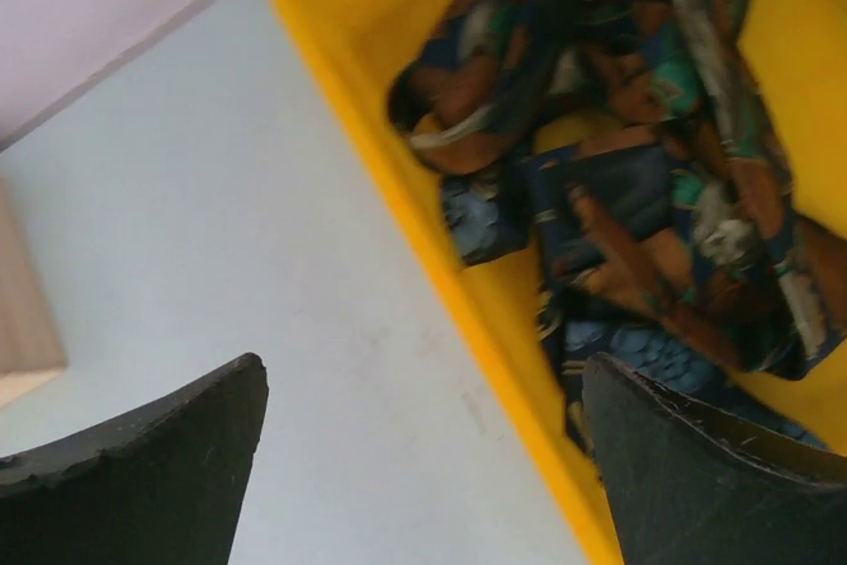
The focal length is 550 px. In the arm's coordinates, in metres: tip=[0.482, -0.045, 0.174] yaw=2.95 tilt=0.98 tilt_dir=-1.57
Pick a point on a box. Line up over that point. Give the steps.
Box: at (843, 51)
Spot straight below the gripper: (486, 354)
Offset right in the picture ≈ 0.169 m
Offset up in the picture ≈ 0.147 m
Picture right, in the arm's axes = (cos(yaw), sin(yaw)) = (cos(2.95), sin(2.95)) = (-0.982, 0.190)
Picture up, in the arm's axes = (-sin(yaw), cos(yaw)) = (-0.190, -0.982)
Move = offset right × picture right + offset up × picture up = 0.169 × (-0.982, 0.190) + 0.147 × (-0.190, -0.982) = (-0.194, -0.112) m
Goal = tip + move = (0.482, -0.045) + (-0.194, -0.112) = (0.288, -0.157) m
Length of the move = √((-0.194)² + (-0.112)²) = 0.224 m
Already lined up (within 0.02 m)? 0.224 ≥ 0.02, so no
